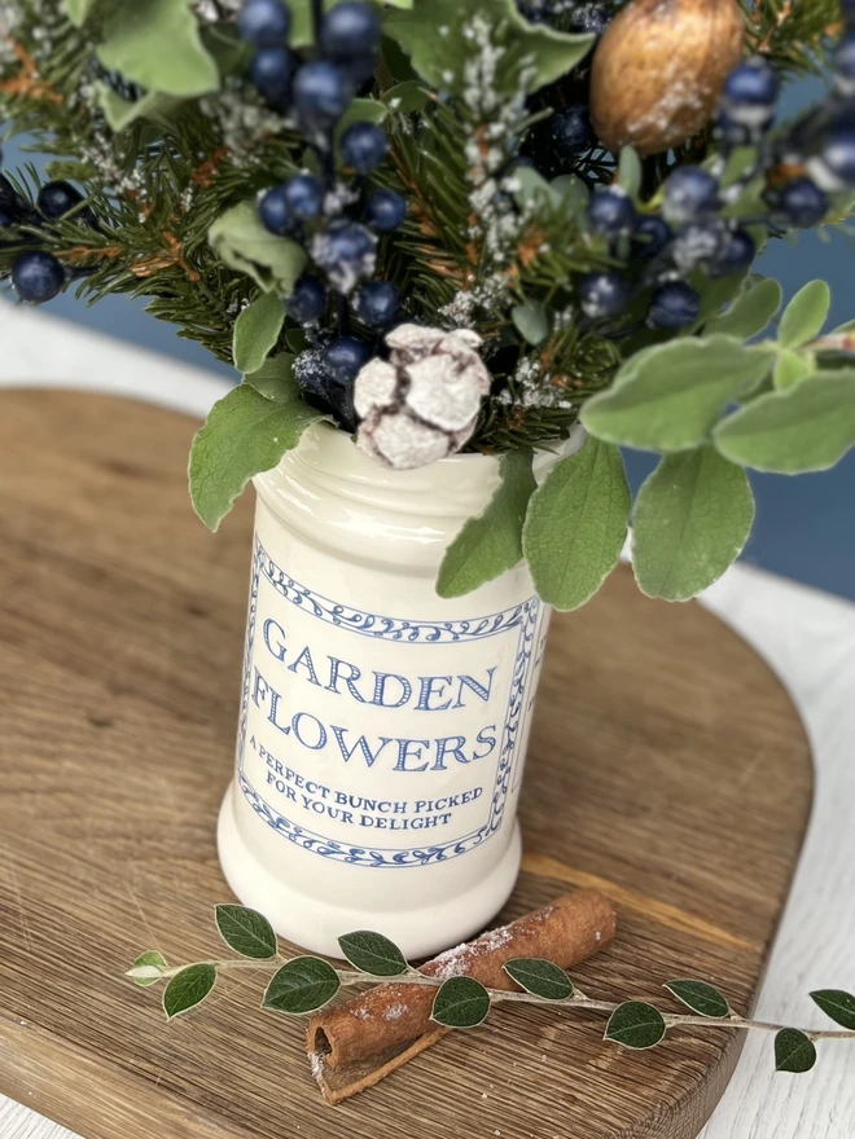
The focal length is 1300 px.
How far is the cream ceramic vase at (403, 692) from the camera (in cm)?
52.3
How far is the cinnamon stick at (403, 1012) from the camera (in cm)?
54.4
